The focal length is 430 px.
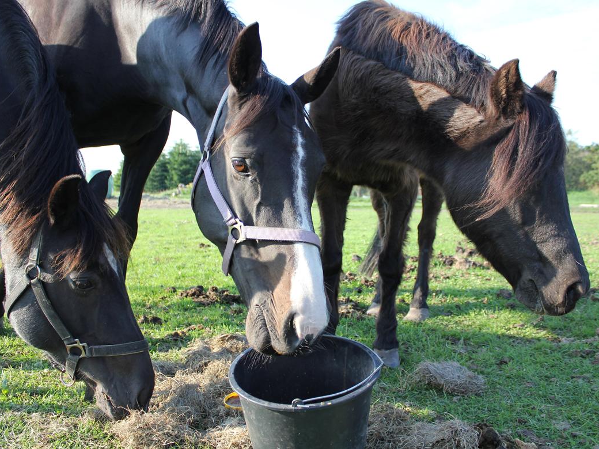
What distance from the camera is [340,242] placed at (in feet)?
12.2

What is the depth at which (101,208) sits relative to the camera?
211 centimetres

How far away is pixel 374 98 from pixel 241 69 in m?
1.46

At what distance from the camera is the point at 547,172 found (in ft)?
8.50

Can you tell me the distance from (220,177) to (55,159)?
0.80 m

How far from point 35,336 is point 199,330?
1.80 meters

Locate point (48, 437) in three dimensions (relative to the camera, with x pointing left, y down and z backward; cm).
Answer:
(128, 109, -219)

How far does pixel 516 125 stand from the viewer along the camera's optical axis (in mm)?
2602

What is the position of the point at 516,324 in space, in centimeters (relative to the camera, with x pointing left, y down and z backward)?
(-216, 99, -426)

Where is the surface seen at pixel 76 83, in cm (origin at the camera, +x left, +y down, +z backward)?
(159, -101, -307)

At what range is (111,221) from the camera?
2142 mm

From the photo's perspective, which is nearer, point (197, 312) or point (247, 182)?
point (247, 182)

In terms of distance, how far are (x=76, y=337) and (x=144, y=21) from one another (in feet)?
6.38

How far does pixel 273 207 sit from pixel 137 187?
7.63 ft

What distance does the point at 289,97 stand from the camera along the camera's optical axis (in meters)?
2.12

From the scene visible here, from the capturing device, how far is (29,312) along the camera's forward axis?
2066 mm

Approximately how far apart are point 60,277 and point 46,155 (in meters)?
0.59

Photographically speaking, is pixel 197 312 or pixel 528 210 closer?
pixel 528 210

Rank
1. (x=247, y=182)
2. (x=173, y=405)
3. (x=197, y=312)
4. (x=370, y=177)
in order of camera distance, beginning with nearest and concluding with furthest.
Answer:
(x=247, y=182)
(x=173, y=405)
(x=370, y=177)
(x=197, y=312)

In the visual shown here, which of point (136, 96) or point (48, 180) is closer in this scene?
point (48, 180)

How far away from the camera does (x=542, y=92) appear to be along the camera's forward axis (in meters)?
2.88

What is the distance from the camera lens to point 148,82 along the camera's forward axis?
2837mm

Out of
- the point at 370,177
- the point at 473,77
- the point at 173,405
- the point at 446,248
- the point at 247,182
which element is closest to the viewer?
the point at 247,182
